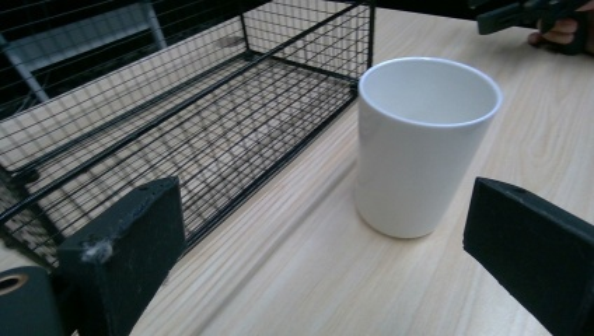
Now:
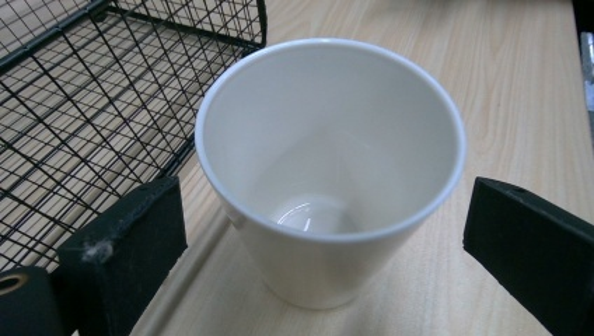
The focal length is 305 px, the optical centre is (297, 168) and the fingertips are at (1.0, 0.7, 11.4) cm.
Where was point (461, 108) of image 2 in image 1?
[523, 135]
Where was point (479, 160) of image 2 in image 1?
[535, 171]
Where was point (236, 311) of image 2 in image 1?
[339, 234]
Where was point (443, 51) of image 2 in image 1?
[511, 95]
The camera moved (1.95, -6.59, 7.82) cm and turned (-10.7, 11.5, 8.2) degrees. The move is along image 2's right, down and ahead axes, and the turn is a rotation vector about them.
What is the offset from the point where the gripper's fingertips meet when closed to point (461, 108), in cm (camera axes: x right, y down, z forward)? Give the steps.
Same point in image 1: (523, 135)
Lens distortion: small
Corrected for the turn = (523, 135) rotated by (10.7, -11.5, -8.2) degrees = (437, 57)
Shift in y = 57 - 108 = -51 px
Pixels from centre = 57 - 168 = -111 px
Depth = (focal length · move down - pixels from centre · move ahead) / shift = (305 · (-6.59) - (-111) · 7.82) / (-51) = (-2009.95 - (-868.02)) / (-51) = -1141.93 / (-51) = 22.4 cm
Right of the camera ≈ 12.2 cm
Down from the camera ≈ -4.4 cm
From the fingertips = (right, down, depth) - fingertips = (12.2, -4.4, 22.4) - (1.0, 0.7, 11.4) = (11.2, -5.1, 11.0) cm
Between the fingers? no
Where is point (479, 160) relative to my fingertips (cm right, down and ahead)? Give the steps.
Same point in image 1: (535, 171)
Lens distortion: small
Corrected for the turn = (535, 171) rotated by (10.7, -11.5, -8.2) degrees = (448, 90)
Shift in y = 90 - 160 = -70 px
Pixels from centre = 90 - 168 = -78 px
Depth = (focal length · move down - pixels from centre · move ahead) / shift = (305 · (-6.59) - (-78) · 7.82) / (-70) = (-2009.95 - (-609.96)) / (-70) = -1399.99 / (-70) = 20.0 cm
Right of the camera ≈ 12.1 cm
Down from the camera ≈ -0.5 cm
From the fingertips = (right, down, depth) - fingertips = (12.1, -0.5, 20.0) - (1.0, 0.7, 11.4) = (11.1, -1.2, 8.6) cm
Between the fingers? no
